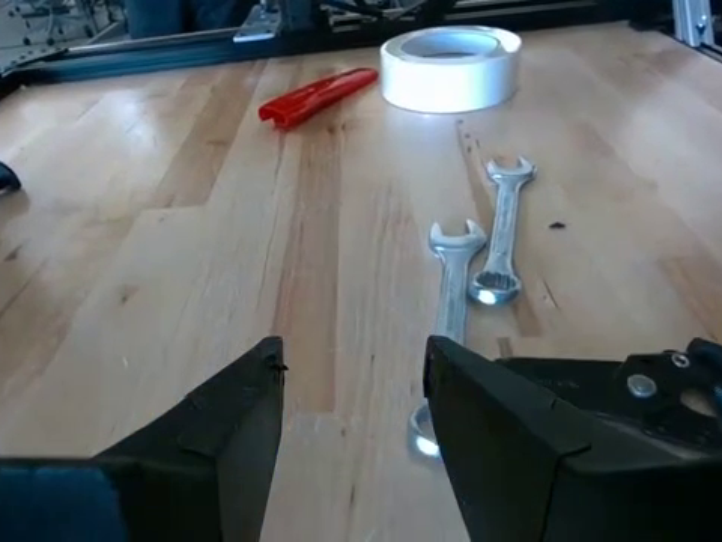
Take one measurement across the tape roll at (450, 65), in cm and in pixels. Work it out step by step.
Actual size ≈ 10.7 cm
Edges: (381, 69), (516, 69)
Size in the image = 516 − 381 = 135 px
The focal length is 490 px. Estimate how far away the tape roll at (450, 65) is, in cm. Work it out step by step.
Distance = focal length × actual size / size in the image = 490 × 10.7 / 135 = 38.8 cm
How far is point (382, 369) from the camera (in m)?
0.196
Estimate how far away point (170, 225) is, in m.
0.303
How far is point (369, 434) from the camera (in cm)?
17.4
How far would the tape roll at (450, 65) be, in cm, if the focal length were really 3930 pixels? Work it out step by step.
Distance = focal length × actual size / size in the image = 3930 × 10.7 / 135 = 311.5 cm
